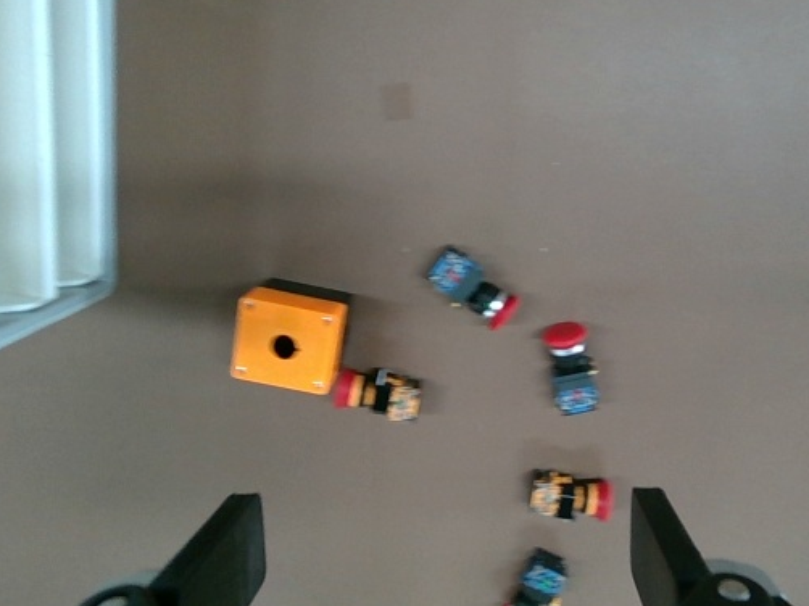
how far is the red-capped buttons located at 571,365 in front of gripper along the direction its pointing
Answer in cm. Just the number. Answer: 38.8
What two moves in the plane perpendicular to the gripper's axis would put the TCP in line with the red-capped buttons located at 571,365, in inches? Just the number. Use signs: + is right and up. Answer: [3.2, -2.3]
